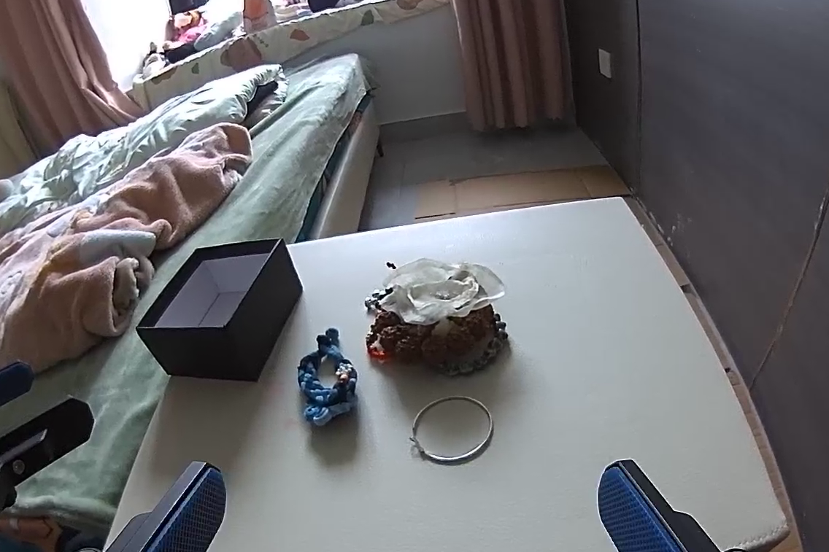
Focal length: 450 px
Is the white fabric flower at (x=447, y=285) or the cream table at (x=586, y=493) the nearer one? The cream table is closer to the camera.
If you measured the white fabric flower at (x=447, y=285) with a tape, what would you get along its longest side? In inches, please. 3.7 inches.
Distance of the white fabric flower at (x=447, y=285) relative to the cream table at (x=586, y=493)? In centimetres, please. Close to 17.5 centimetres.
